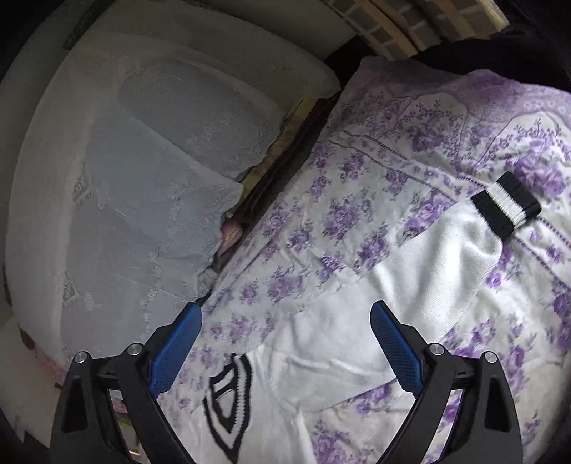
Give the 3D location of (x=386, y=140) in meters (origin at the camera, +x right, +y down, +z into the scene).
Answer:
(0.167, -0.172, 0.313)

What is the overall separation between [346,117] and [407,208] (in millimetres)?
273

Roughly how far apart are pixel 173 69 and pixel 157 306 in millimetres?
777

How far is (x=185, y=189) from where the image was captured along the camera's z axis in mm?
530

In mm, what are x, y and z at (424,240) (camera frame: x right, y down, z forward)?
(143, -2, 196)

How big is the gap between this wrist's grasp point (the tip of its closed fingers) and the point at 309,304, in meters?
0.172

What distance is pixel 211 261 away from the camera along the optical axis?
64.4 cm

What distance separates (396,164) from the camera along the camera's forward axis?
0.286 m

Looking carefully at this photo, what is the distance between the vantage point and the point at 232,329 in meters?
0.452

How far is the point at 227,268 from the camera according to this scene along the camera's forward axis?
0.609 m

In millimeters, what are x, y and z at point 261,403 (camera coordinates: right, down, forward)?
(-36, 229, 252)

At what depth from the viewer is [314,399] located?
0.642 feet

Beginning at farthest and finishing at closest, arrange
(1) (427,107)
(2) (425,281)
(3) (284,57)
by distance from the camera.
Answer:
(3) (284,57)
(1) (427,107)
(2) (425,281)

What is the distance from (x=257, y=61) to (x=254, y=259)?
54.7 cm

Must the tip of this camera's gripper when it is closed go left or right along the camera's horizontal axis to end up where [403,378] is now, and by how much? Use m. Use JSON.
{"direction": "right", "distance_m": 0.047}

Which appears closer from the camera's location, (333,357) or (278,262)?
(333,357)

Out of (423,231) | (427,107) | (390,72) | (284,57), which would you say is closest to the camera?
(423,231)

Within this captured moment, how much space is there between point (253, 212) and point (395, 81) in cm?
49.5

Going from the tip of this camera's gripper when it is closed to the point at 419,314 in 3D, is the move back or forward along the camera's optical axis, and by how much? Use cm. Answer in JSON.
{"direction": "forward", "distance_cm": 3.3}

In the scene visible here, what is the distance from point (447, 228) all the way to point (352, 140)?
0.256m

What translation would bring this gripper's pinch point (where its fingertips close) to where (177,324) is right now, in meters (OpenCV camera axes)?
(-0.049, 0.000, -0.046)

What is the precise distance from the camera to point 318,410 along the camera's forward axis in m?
0.185

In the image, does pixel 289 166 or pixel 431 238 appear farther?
pixel 289 166

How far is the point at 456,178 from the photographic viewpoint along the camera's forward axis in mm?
188

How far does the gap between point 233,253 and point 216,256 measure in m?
0.052

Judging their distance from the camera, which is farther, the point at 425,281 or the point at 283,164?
the point at 283,164

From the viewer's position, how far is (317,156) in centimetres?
40.8
